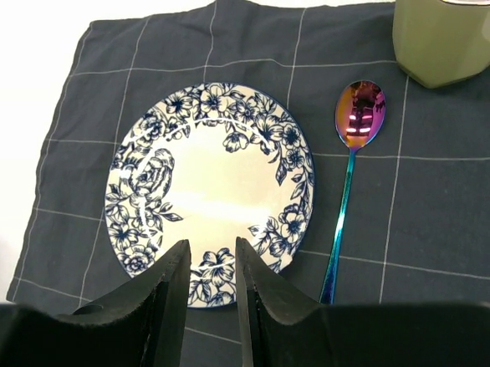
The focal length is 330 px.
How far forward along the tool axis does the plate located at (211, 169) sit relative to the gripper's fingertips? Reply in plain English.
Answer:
Close to 6.0in.
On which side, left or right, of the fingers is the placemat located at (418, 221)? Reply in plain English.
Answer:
Right!
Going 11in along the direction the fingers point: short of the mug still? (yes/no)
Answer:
No.
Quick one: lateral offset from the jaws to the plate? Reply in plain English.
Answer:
Around 0.2in to the left.
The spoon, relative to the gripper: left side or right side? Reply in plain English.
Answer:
From what I can see, right.
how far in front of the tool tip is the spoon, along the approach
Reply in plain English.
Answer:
About 5.8in along the axis.
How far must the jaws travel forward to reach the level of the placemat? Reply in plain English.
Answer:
2.8in.
